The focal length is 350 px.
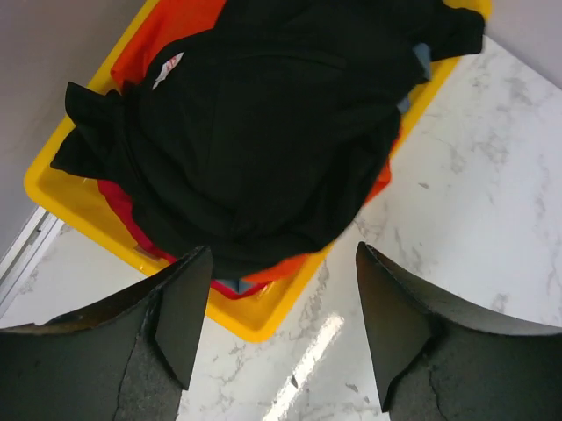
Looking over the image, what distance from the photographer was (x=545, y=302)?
1.216ft

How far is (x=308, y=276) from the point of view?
0.975 ft

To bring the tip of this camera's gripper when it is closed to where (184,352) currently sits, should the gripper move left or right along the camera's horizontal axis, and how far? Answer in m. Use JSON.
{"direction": "left", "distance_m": 0.031}

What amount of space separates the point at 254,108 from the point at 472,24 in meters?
0.209

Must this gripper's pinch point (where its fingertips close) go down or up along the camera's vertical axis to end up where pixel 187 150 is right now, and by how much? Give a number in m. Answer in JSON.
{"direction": "up", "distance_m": 0.059}

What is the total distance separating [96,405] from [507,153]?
16.43 inches

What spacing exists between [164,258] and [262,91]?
166 millimetres

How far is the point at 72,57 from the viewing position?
288 mm

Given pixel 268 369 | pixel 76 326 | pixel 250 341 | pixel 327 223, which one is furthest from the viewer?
pixel 268 369

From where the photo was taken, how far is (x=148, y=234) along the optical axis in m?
0.261

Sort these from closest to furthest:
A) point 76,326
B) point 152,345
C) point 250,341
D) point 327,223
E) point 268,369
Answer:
point 76,326 < point 152,345 < point 327,223 < point 250,341 < point 268,369

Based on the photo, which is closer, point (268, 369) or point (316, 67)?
point (316, 67)

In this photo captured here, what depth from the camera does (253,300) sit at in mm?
325

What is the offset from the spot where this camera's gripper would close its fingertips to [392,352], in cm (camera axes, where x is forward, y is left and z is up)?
(-4.8, -3.3, -2.3)

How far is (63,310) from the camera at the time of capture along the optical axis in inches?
13.62

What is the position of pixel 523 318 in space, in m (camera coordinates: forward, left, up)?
(0.370, -0.259, -0.116)

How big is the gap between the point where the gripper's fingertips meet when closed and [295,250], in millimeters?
64

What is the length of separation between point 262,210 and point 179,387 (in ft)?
0.387

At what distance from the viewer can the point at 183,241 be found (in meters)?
0.234

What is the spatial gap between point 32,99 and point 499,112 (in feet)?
1.455

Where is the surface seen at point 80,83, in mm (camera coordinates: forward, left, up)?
(307, 185, 116)

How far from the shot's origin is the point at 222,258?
0.221 m

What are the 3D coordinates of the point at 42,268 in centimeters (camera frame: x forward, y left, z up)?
(34.4, 24.6, -5.7)

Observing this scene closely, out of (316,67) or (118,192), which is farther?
(118,192)

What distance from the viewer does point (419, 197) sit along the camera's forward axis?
1.184ft

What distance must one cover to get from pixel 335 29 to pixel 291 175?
0.327ft
